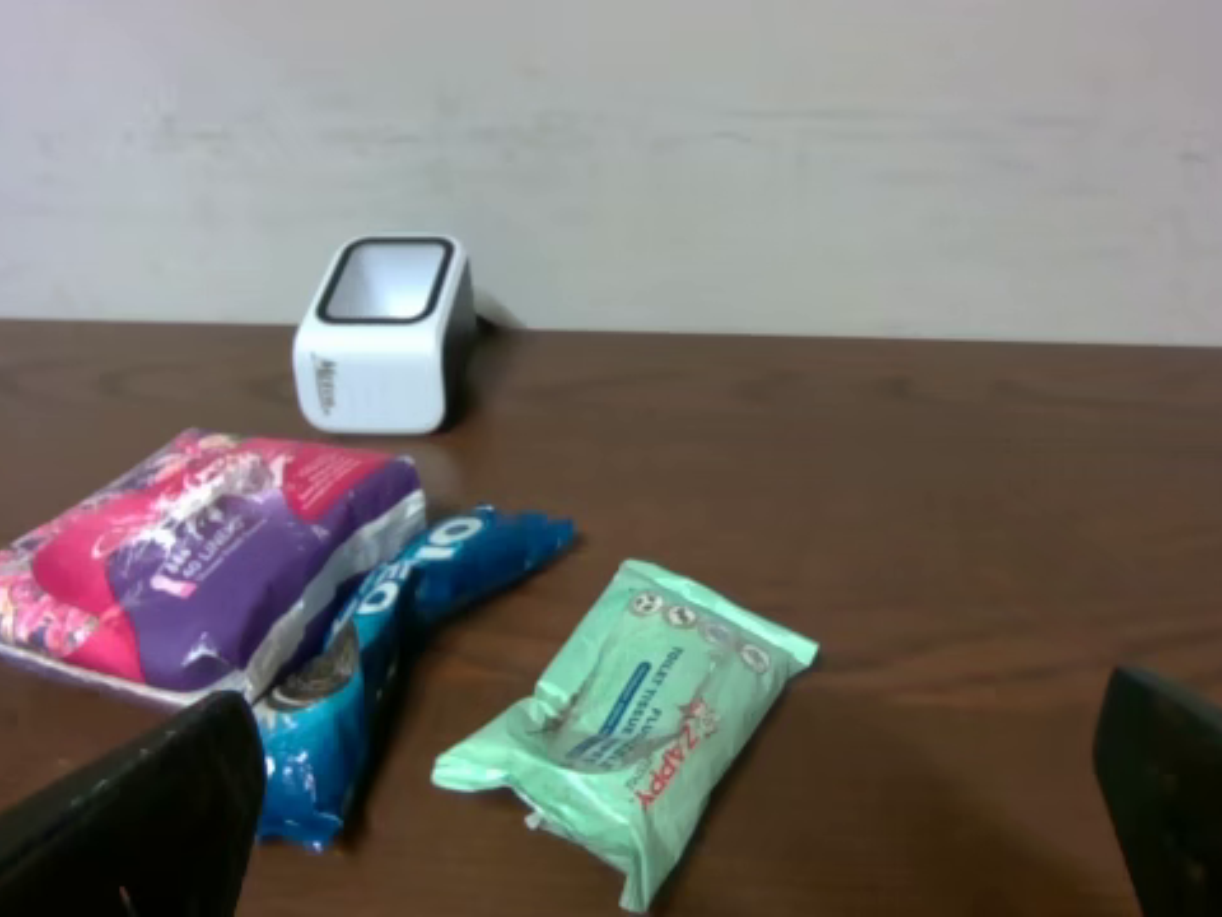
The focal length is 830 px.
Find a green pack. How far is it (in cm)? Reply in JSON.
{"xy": [614, 747], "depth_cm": 25.7}
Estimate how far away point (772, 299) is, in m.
0.60
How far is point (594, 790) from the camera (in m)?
0.24
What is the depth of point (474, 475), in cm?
45.6
